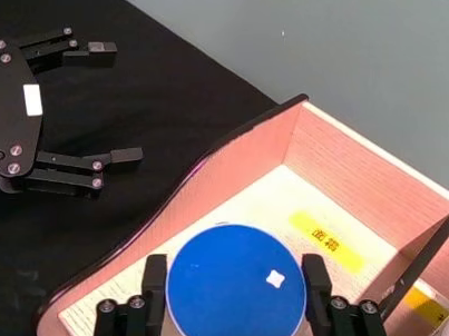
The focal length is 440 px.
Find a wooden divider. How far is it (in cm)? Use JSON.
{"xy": [423, 252], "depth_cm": 20.4}
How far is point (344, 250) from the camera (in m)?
0.257
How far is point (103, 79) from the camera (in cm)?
49.9
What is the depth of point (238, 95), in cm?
51.3
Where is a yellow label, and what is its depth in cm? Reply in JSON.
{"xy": [321, 236], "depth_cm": 26.3}
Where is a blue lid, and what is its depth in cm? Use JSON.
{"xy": [236, 288], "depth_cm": 14.9}
